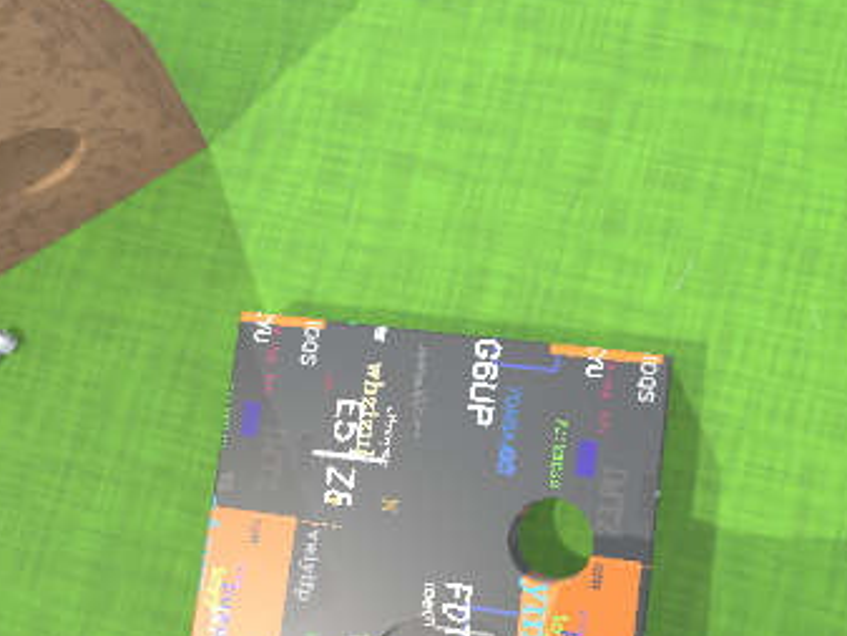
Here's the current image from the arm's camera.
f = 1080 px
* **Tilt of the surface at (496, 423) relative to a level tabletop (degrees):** 0 degrees
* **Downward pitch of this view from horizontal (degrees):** 75 degrees
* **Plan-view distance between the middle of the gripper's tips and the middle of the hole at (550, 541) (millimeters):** 24 mm
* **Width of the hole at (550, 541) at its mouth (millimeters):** 14 mm
